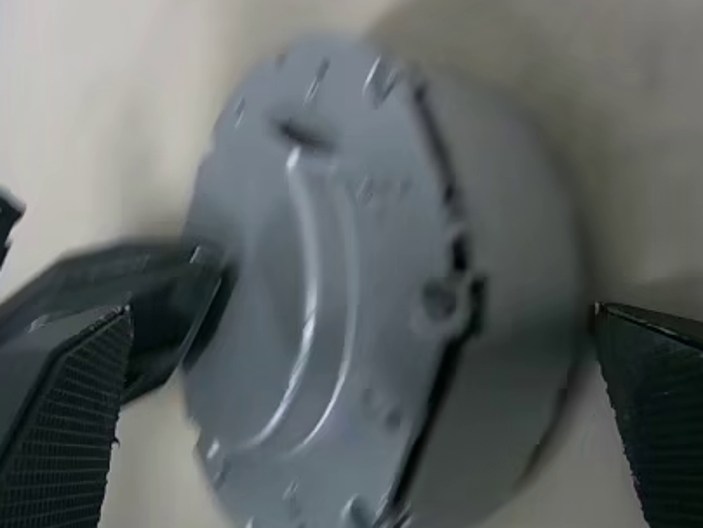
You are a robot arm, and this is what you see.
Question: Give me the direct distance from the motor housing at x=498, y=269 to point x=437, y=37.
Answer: about 6.3 centimeters

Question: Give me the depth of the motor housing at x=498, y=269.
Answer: about 9.0 centimeters

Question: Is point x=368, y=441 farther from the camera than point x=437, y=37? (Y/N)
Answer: N

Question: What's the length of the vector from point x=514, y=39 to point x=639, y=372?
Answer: about 6.1 centimeters

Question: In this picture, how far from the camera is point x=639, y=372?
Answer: about 8.8 centimeters

